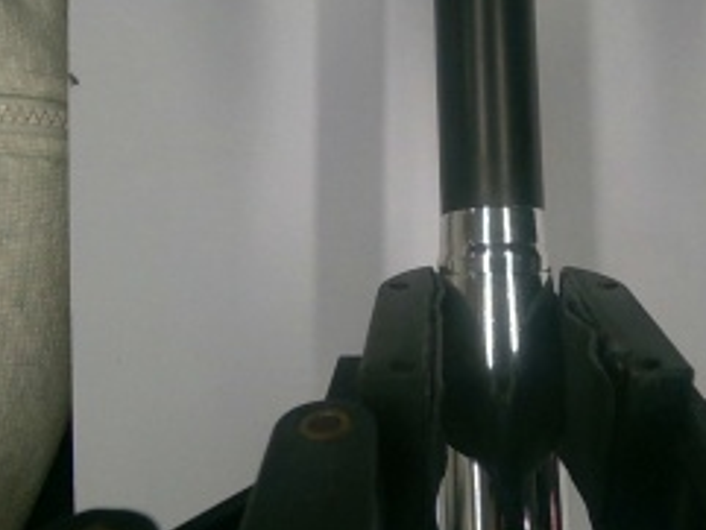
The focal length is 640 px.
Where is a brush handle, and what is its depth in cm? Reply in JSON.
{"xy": [484, 13], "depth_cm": 8.4}
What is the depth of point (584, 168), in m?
0.174
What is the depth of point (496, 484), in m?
0.078
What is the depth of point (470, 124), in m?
0.083
